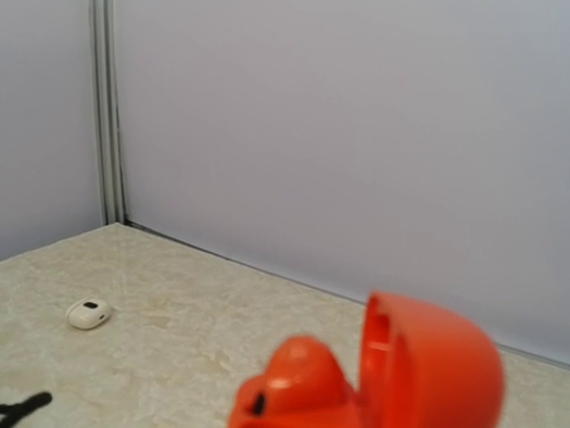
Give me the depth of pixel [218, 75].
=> ~80.9 cm
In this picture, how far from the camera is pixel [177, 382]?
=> ~54.2 cm
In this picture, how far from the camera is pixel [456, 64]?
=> ~59.6 cm
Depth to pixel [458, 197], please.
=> ~63.5 cm
